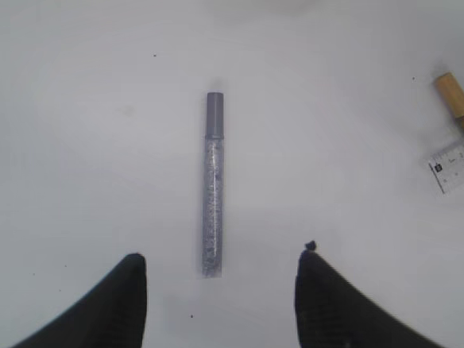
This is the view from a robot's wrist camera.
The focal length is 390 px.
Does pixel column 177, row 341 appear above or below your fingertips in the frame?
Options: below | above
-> below
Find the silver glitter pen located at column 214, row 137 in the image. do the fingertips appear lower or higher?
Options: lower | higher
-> lower
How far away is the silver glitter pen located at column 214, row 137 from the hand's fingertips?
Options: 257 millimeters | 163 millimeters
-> 163 millimeters
